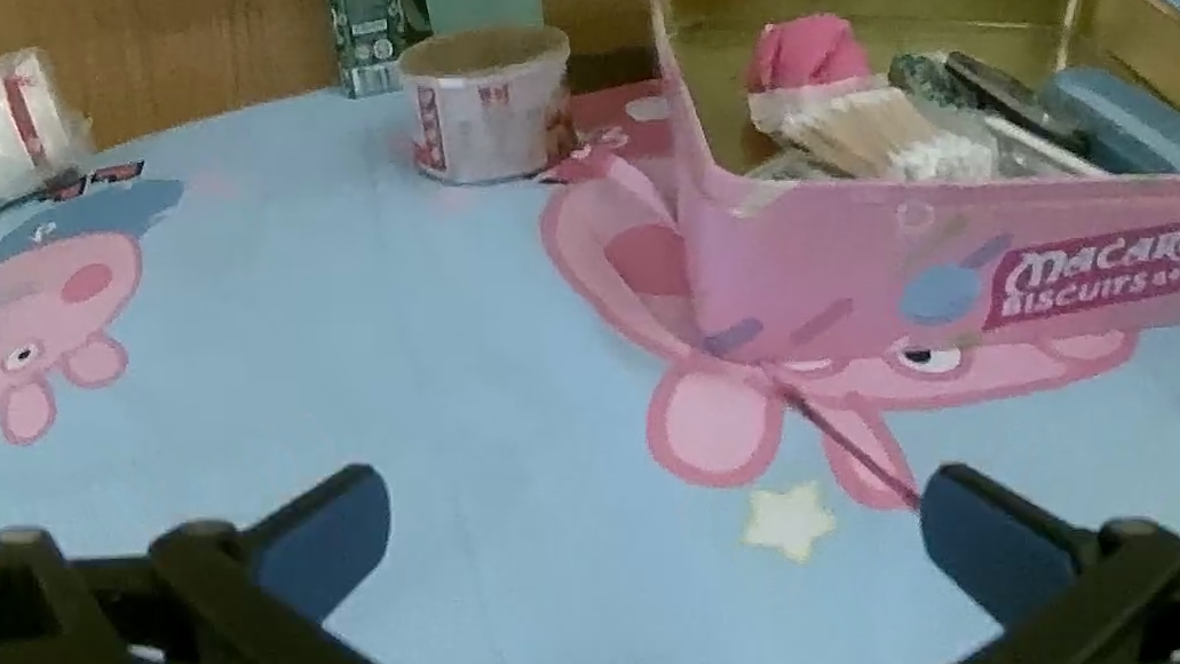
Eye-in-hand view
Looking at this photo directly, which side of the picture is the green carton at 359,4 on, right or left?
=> Left.
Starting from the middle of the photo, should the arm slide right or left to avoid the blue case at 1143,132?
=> Left.
